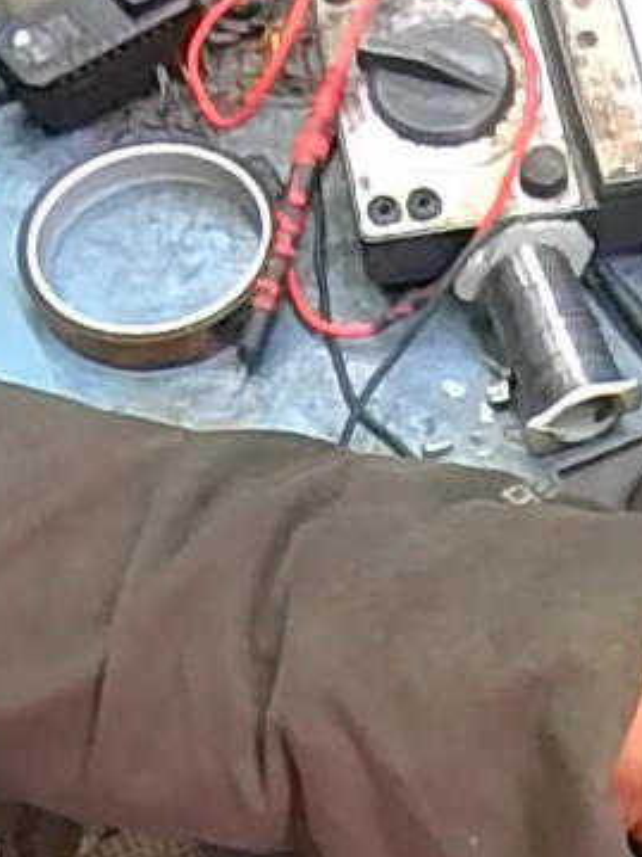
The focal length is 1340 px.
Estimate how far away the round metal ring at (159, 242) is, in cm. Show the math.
Edges: (16, 252), (268, 252)
True size ≈ 8.5 cm
Size in pixels = 268 - 16 = 252 px
Distance from the camera = focal length · true size / size in pixels = 1340 · 8.5 / 252 = 45.2 cm
